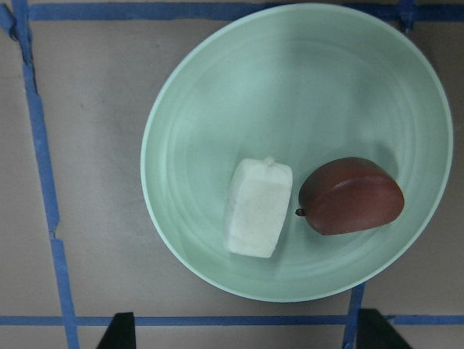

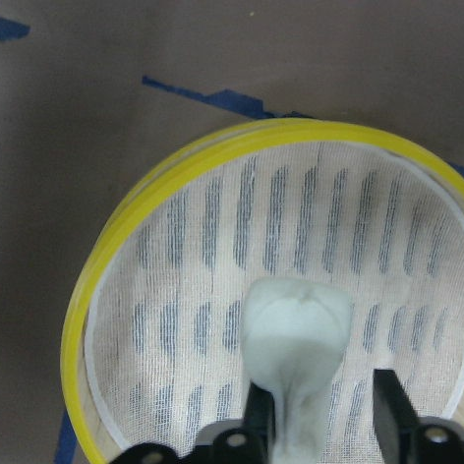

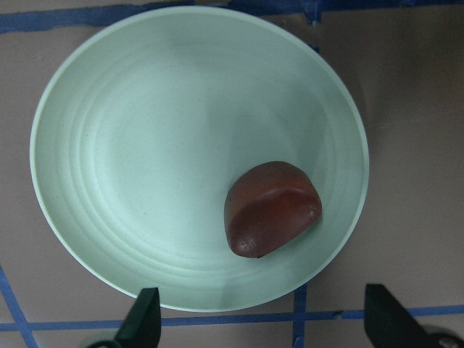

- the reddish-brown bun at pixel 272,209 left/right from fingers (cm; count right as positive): 1.0
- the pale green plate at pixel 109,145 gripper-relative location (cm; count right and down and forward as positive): [-9.2, -6.9, 6.2]
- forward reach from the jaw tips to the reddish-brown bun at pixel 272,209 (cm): 3.7
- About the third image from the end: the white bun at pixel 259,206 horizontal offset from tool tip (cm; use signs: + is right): 1.4
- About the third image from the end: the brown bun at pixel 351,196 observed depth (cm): 22.7
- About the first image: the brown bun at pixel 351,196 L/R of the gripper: right
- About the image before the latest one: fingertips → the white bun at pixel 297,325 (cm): 2.9
